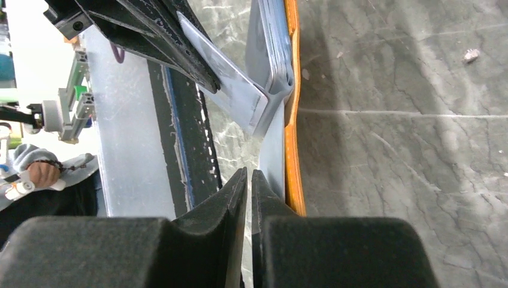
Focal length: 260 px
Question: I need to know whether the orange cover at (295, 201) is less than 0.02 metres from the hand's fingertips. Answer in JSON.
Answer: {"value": false}

